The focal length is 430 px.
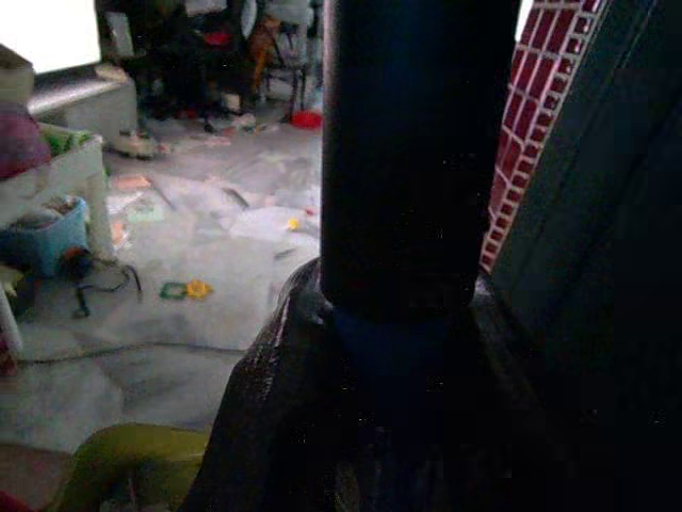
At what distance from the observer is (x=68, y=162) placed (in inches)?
43.68

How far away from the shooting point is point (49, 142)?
3.788 feet

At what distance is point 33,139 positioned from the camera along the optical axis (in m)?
0.987

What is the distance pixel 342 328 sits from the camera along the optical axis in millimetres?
65

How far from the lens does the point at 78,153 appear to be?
113.4cm

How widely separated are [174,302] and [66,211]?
430 millimetres

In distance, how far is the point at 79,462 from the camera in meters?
0.502

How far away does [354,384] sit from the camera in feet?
0.222

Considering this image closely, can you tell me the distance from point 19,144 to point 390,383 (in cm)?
116.7

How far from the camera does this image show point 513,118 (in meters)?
0.617

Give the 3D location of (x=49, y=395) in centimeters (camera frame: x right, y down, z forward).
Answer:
(-65.8, 32.4, 98.0)

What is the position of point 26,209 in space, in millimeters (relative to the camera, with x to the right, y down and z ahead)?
(-724, -97, 996)

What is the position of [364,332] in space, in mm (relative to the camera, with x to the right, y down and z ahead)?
(4, 12, 63)

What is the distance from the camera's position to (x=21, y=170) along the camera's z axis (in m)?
0.965
